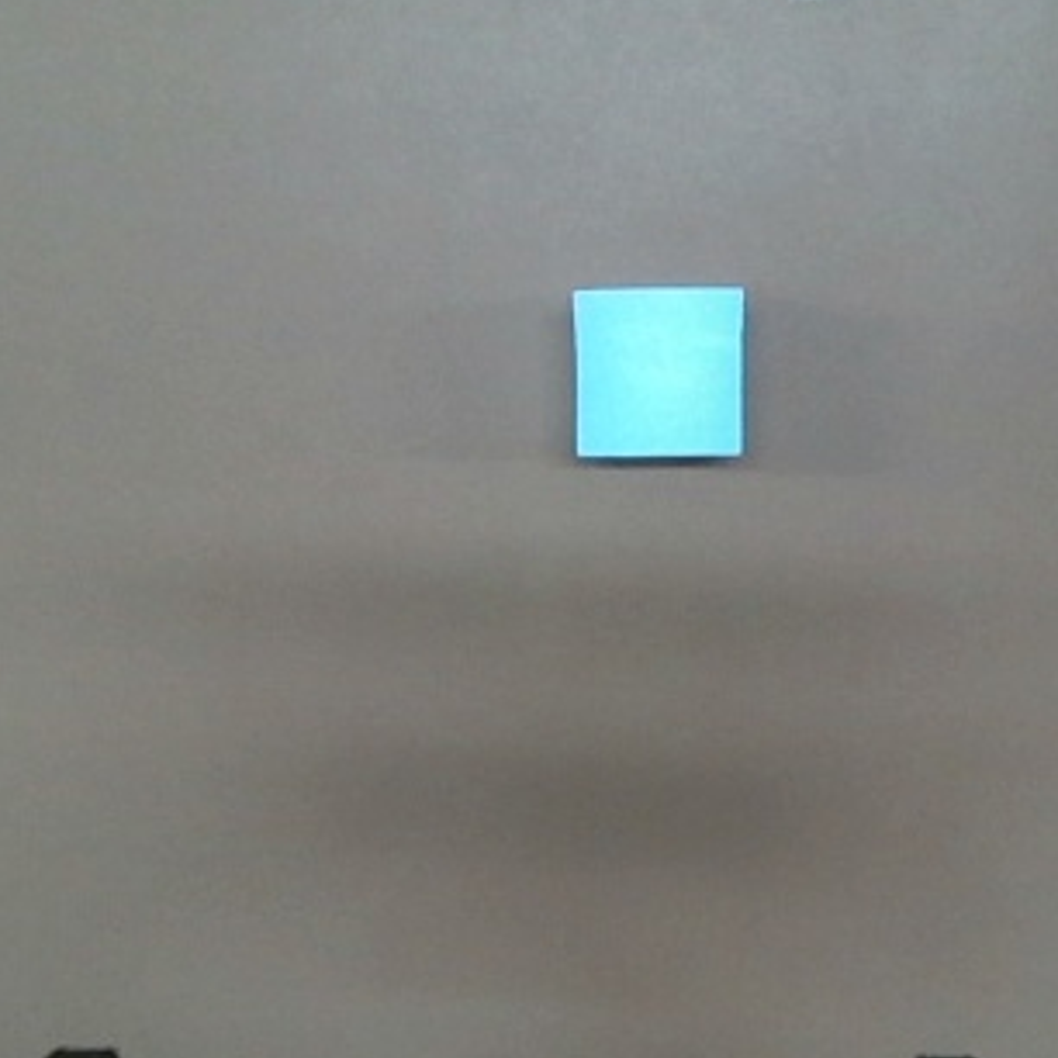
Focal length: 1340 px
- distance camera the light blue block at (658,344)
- 19.6 in
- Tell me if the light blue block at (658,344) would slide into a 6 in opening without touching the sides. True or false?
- true
